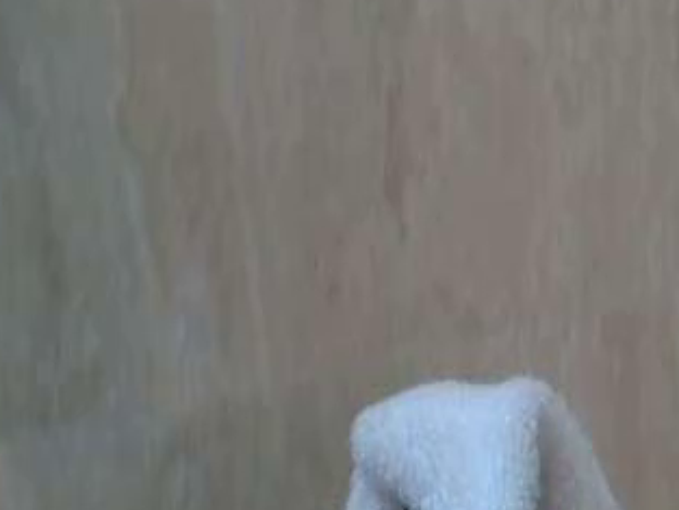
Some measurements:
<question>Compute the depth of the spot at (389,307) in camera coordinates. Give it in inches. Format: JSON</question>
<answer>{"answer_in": 15.5}</answer>
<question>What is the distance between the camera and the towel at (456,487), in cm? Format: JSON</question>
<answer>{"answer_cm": 18.5}</answer>
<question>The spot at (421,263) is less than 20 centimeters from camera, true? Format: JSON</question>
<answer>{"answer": false}</answer>
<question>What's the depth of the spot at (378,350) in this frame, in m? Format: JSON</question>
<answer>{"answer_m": 0.396}</answer>
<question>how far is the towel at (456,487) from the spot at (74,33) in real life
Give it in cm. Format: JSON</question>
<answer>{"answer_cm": 28.8}</answer>
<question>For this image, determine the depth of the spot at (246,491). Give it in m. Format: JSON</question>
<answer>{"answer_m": 0.408}</answer>
